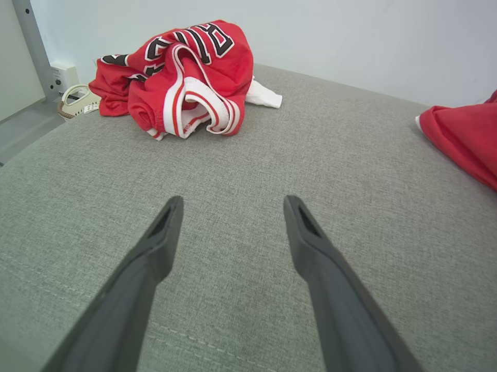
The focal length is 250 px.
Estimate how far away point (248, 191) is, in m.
0.205
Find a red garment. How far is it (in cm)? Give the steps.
Location: (178, 83)
Edge pixels: (168, 31), (175, 135)
Apparent span = sqrt((175 - 168)**2 + (135 - 31)**2) = 104 px
True span ~ 9.8 cm
Distance = focal length * true span / apparent span = 250 * 9.8 / 104 = 23.6 cm
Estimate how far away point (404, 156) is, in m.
0.244
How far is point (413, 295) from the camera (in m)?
0.157
